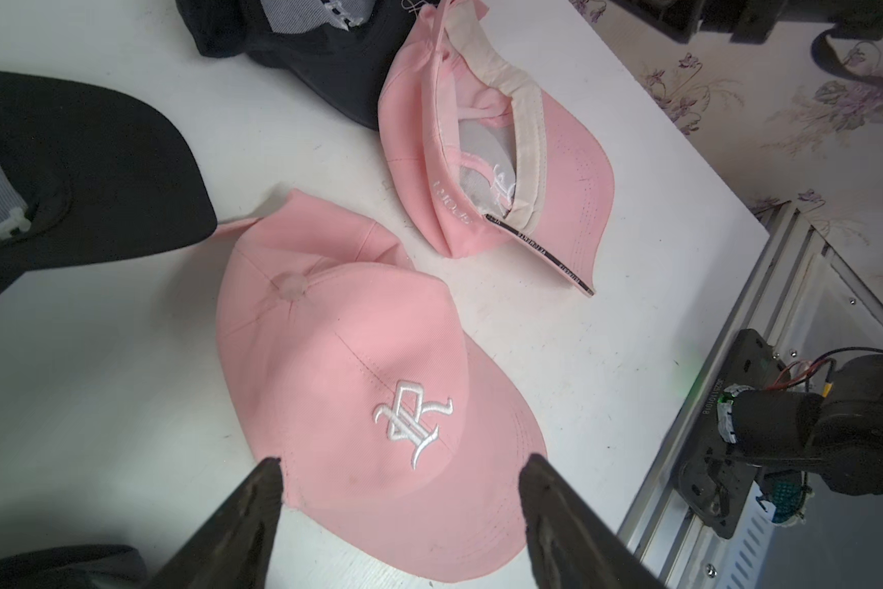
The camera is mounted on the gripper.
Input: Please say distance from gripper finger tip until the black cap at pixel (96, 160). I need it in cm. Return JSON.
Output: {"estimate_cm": 27.7}
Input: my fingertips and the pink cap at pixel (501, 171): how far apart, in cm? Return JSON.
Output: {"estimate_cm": 29.3}
